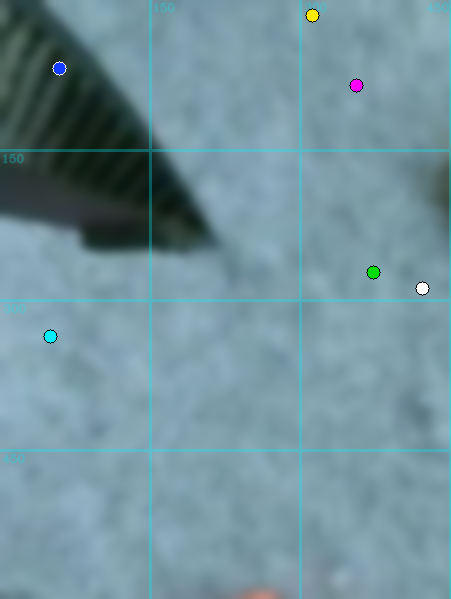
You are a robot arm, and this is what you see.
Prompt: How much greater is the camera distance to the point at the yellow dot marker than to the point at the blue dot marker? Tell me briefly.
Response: Just about 0.091 m.

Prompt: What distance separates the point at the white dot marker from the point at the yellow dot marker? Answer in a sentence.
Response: It comes to 0.067 m.

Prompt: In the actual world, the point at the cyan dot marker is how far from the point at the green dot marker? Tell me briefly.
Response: Around 0.075 m.

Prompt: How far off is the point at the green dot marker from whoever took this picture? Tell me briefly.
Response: 0.178 m.

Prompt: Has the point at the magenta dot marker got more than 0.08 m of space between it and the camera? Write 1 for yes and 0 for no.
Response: 1

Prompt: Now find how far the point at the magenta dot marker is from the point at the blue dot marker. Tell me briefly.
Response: 0.102 m or so.

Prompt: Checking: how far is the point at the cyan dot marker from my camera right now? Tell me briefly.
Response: 0.195 m from the camera.

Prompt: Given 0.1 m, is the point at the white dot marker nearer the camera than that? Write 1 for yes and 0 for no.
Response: 0

